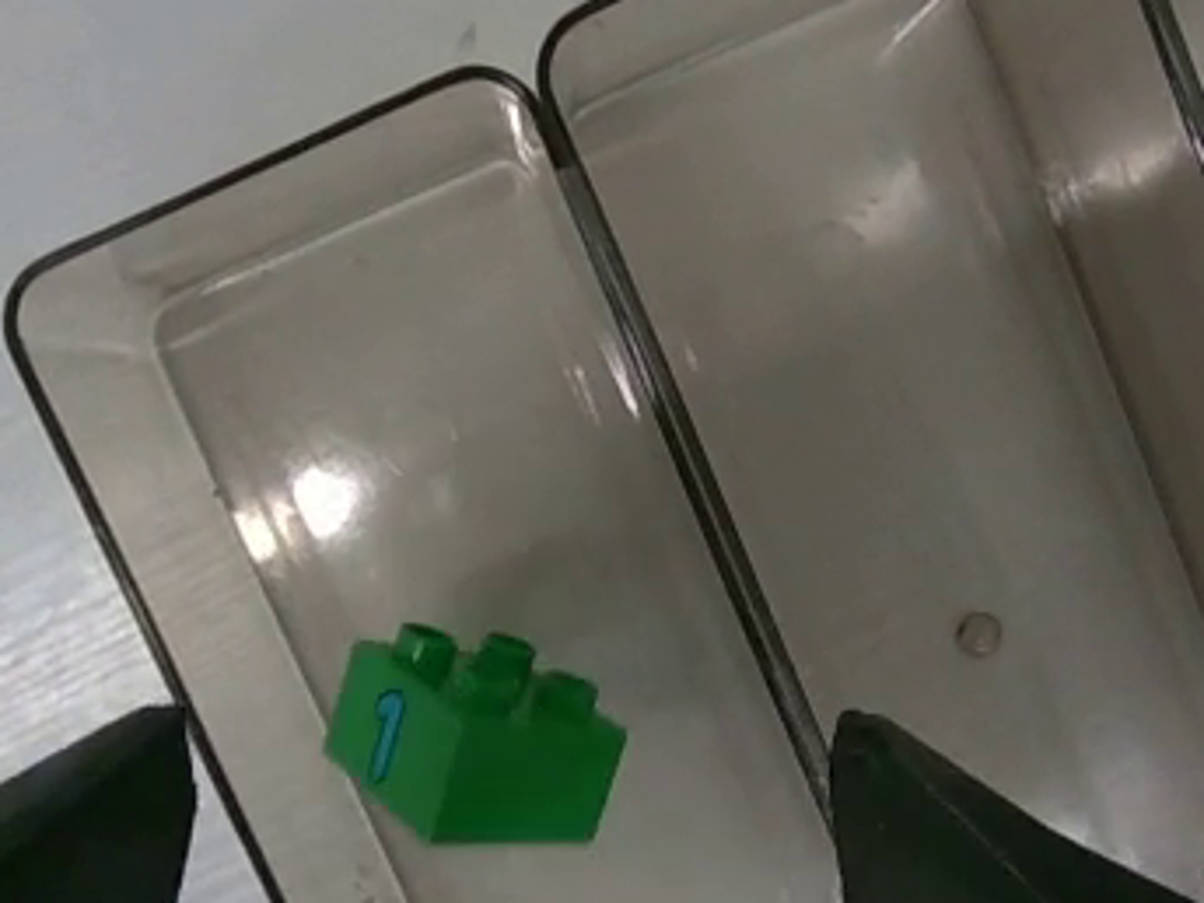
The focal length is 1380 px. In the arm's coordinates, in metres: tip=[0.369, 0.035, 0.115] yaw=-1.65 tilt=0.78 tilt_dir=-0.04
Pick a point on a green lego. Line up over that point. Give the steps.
Green lego: pixel (484, 747)
Going straight down, the gripper lands at: (555, 626)
Gap right in the picture ≈ -0.009 m
Gap up in the picture ≈ -0.014 m
Picture right, in the arm's axes = (cos(yaw), sin(yaw)) = (cos(-1.65), sin(-1.65)) = (-0.079, -0.997)
Picture up, in the arm's axes = (-sin(yaw), cos(yaw)) = (0.997, -0.079)
Move = gap right * picture right + gap up * picture up = -0.009 * (-0.079, -0.997) + (-0.014) * (0.997, -0.079) = (-0.013, 0.010) m
Goal = tip + move = (0.369, 0.035) + (-0.013, 0.010) = (0.356, 0.045) m
Length of the move = sqrt((-0.013)^2 + 0.010^2) = 0.016 m
Lined up to begin with (within 0.02 m)? 0.016 < 0.02, so yes
